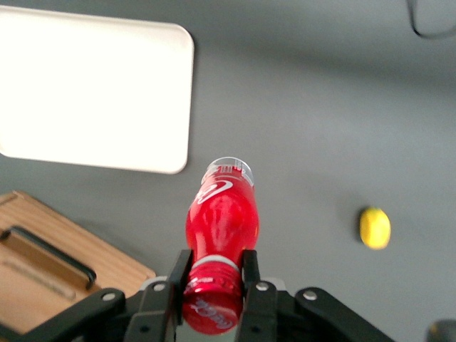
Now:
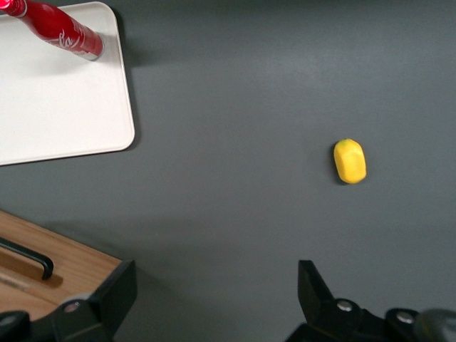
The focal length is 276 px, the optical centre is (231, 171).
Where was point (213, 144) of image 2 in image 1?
[256, 184]
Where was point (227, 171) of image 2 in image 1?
[262, 211]
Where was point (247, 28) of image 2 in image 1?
[317, 87]
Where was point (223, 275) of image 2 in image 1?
hidden
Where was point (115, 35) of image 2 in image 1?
[188, 61]
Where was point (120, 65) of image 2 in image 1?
[185, 91]
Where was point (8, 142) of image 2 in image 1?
[56, 138]
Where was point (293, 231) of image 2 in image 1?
[306, 272]
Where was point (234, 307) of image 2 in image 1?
hidden
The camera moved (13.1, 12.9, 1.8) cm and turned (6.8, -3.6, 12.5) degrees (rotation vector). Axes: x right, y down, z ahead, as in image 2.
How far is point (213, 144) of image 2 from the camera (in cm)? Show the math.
In image 1: (256, 184)
Lens distortion: small
Without the rotation = (256, 184) rotated by (-6.8, 3.6, -12.5) degrees = (280, 209)
Parallax in x = 280 - 213 = 67 px
Pixels from centre = 280 - 231 = 49 px
Depth = (focal length * move right - pixels from centre * move ahead) / parallax = (276 * 13.1 - 49 * 1.8) / 67 = (3615.6 - 88.2) / 67 = 3527.4 / 67 = 52.6 cm
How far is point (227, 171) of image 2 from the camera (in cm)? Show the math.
In image 1: (262, 211)
Lens distortion: small
Without the rotation = (262, 211) rotated by (-6.8, 3.6, -12.5) degrees = (292, 236)
Parallax in x = 292 - 227 = 65 px
Pixels from centre = 292 - 231 = 61 px
Depth = (focal length * move right - pixels from centre * move ahead) / parallax = (276 * 13.1 - 61 * 1.8) / 65 = (3615.6 - 109.8) / 65 = 3505.8 / 65 = 53.9 cm
